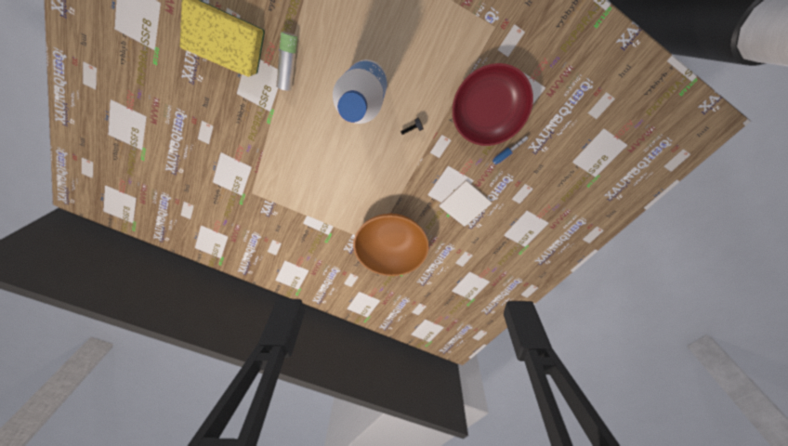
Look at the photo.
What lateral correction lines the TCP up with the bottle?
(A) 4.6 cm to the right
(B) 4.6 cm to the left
B
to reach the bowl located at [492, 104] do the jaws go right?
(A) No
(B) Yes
B
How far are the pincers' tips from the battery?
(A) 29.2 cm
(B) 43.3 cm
B
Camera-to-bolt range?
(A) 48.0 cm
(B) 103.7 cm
A
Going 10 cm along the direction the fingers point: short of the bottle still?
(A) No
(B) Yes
B
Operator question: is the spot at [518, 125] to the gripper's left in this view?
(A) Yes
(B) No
B
